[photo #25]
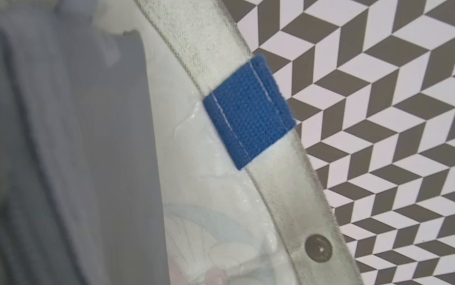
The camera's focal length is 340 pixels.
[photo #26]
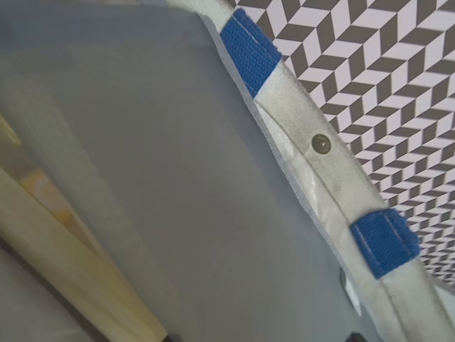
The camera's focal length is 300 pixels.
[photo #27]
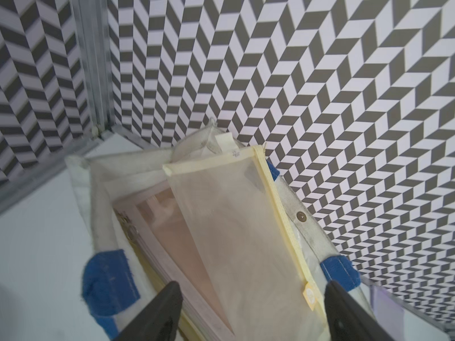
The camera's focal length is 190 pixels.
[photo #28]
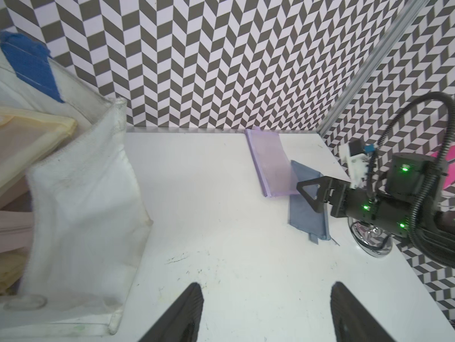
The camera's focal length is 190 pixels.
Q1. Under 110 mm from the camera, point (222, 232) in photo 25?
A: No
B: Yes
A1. A: No

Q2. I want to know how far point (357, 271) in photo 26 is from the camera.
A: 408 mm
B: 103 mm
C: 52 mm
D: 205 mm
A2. D: 205 mm

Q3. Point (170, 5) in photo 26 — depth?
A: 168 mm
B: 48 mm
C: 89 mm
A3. A: 168 mm

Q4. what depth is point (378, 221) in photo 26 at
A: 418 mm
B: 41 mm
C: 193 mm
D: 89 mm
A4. C: 193 mm

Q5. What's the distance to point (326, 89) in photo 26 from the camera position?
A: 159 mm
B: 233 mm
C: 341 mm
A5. C: 341 mm

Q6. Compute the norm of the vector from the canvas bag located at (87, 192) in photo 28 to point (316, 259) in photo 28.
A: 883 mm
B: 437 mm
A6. B: 437 mm

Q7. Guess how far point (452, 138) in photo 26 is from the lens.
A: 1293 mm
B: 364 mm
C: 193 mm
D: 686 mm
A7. B: 364 mm

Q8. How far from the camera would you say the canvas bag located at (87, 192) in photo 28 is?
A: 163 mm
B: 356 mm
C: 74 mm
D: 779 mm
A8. A: 163 mm

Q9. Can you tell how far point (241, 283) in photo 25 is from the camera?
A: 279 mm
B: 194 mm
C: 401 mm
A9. B: 194 mm

